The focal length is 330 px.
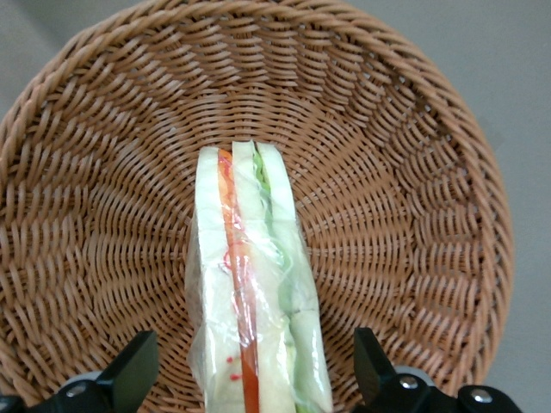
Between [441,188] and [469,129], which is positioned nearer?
[469,129]

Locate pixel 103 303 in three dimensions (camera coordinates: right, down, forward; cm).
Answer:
(-11.7, 6.2, 22.3)

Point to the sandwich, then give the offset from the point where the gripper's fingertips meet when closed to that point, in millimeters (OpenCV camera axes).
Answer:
(253, 300), offset (3, -17, -33)

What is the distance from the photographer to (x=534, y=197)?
0.770ft

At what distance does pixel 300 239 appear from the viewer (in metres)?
0.160

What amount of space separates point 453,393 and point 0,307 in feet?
0.824

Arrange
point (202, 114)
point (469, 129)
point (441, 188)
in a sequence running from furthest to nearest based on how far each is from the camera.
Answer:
point (202, 114)
point (441, 188)
point (469, 129)

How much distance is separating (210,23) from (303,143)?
0.088 meters

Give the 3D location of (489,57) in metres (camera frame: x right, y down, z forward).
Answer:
(0.148, -0.109, 0.233)

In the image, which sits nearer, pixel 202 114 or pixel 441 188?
pixel 441 188

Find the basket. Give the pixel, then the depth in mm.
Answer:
[405,173], 213 mm

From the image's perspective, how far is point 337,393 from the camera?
21.9 cm

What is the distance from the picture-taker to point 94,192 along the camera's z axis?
22.4cm

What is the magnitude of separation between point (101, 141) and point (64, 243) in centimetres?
7.0

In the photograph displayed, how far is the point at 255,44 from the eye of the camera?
0.196 metres

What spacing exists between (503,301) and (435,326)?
0.131 feet

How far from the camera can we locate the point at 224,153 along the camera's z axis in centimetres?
18.8

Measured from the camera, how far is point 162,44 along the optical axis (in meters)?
0.188

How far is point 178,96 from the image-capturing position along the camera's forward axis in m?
0.216
